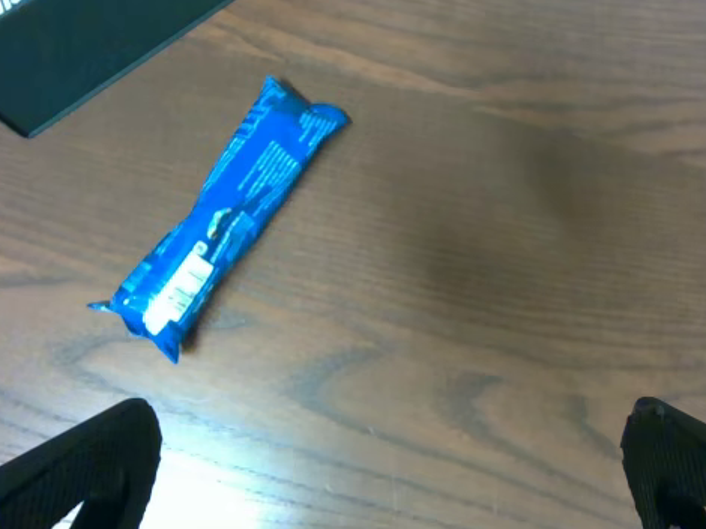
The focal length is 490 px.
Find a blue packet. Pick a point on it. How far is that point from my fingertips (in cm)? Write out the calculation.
Where the fingertips would meet: at (383, 438), depth ≈ 9.5 cm
Blue packet: at (284, 131), depth ≈ 29.0 cm
Ahead = object depth - fingertip depth = 29.0 - 9.5 = 19.5 cm
Right of the fingertips ≈ -5.9 cm
Down from the fingertips ≈ -11.1 cm
Total distance = √(ahead² + right² + down²) = √(19.5² + (-5.9)² + (-11.1)²) = 23.2 cm
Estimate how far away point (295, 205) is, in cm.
31.9
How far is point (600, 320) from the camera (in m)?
0.323
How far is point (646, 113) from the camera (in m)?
0.362
